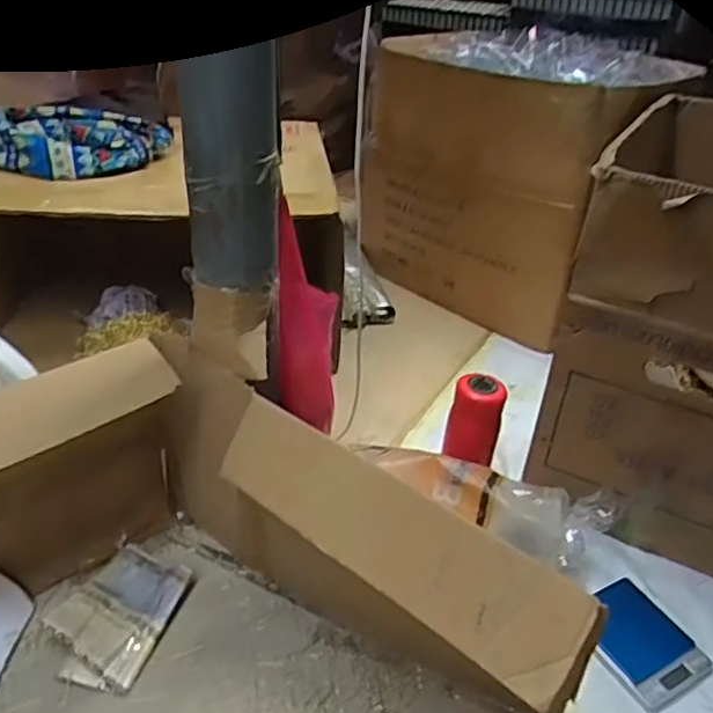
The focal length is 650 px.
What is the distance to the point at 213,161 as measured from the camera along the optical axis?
592 millimetres

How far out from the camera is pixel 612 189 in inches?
27.08

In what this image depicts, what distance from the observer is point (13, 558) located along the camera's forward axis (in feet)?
2.511

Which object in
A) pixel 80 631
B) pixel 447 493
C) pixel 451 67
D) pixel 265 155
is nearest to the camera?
pixel 265 155

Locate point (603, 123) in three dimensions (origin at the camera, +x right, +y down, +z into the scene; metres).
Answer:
(0.409, -0.386, 1.069)

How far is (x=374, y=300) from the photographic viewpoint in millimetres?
1391

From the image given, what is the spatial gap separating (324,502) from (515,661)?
204 mm

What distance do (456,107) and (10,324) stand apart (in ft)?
3.112

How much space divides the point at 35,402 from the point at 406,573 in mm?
416

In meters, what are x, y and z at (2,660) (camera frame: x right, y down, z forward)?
(-0.368, 0.316, 0.689)

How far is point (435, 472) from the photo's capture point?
0.809 metres

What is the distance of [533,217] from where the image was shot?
3.921 feet

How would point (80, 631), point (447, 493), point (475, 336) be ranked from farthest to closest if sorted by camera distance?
point (475, 336) > point (447, 493) > point (80, 631)

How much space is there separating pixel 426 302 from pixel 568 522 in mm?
733

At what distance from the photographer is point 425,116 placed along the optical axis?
1296 millimetres

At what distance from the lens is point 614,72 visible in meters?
1.191

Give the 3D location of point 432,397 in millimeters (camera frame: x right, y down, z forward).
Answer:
(129, 70, 1111)

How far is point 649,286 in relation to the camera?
0.713 metres

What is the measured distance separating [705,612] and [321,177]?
2.822 feet

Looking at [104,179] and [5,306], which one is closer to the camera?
[104,179]

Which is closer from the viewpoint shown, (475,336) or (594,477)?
(594,477)

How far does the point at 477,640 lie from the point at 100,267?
3.303 feet

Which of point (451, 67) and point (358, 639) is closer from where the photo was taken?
point (358, 639)
